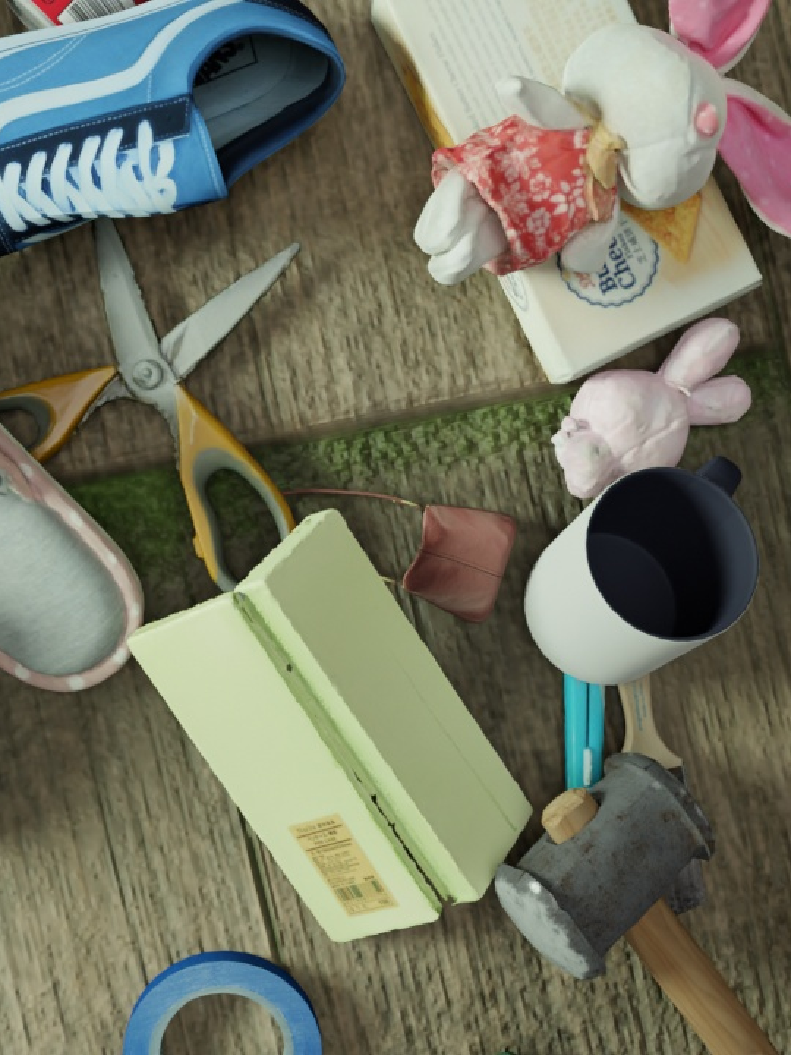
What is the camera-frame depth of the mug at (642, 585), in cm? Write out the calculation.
Edge pixels: (531, 636), (746, 518)
Real span parallel to the image plane ≈ 11.3 cm
Span in pixels = √((746 − 531)² + (636 − 518)²) = 245 px
Focal length ≈ 1340 px
Depth = focal length × real span / span in pixels = 1340 × 11.3 / 245 = 61.8 cm
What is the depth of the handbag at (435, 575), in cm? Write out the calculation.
Edge pixels: (284, 492), (515, 539)
Real span parallel to the image plane ≈ 11.4 cm
Span in pixels = √((515 − 284)² + (539 − 492)²) = 236 px
Depth = focal length × real span / span in pixels = 1340 × 11.4 / 236 = 64.7 cm
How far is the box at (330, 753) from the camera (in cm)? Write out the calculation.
Edge pixels: (256, 567), (477, 900)
Real span parallel to the image plane ≈ 18.3 cm
Span in pixels = √((477 − 256)² + (900 − 567)²) = 400 px
Depth = focal length × real span / span in pixels = 1340 × 18.3 / 400 = 61.3 cm
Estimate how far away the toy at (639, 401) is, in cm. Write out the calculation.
Edge pixels: (551, 439), (738, 344)
Real span parallel to the image plane ≈ 10.1 cm
Span in pixels = √((738 − 551)² + (439 − 344)²) = 210 px
Depth = focal length × real span / span in pixels = 1340 × 10.1 / 210 = 64.4 cm
